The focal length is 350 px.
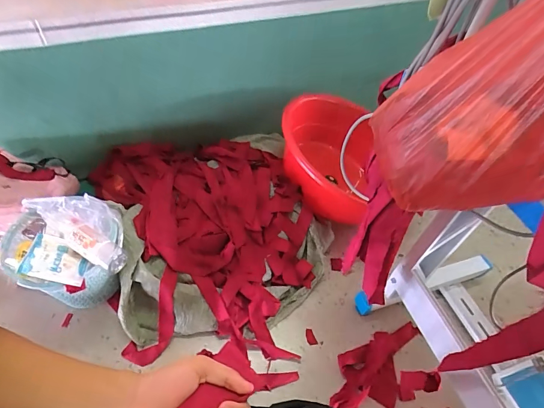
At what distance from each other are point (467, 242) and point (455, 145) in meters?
1.137

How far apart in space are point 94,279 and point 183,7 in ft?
2.487

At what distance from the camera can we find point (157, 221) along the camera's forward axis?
1055mm

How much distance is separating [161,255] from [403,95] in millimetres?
794

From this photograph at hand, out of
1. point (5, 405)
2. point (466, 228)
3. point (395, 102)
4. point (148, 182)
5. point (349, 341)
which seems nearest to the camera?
point (5, 405)

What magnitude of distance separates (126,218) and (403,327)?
35.34 inches

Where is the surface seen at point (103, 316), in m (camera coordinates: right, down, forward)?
(-0.494, 0.331, 1.013)

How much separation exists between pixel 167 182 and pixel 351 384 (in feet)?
2.658

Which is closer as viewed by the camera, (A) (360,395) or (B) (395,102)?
(B) (395,102)

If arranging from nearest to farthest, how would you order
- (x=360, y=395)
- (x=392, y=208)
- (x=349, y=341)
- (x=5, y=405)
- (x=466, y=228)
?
(x=5, y=405)
(x=392, y=208)
(x=466, y=228)
(x=360, y=395)
(x=349, y=341)

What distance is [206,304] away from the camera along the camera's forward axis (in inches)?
39.42

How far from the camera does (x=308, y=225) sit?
3.657 feet

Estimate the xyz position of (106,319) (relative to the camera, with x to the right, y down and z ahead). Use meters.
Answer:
(-0.483, 0.338, 1.012)

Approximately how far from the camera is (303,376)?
0.966 metres

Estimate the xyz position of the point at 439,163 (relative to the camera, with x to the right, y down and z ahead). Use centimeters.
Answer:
(19.2, -4.6, 41.2)

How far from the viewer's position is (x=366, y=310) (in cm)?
106.7

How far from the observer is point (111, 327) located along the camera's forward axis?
1.008m

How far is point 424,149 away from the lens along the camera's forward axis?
0.419 m

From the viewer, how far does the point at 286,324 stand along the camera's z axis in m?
1.048

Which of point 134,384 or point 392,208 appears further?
point 392,208

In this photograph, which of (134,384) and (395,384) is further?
(395,384)

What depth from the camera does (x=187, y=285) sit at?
1.007 metres

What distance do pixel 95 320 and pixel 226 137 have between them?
2.692 ft
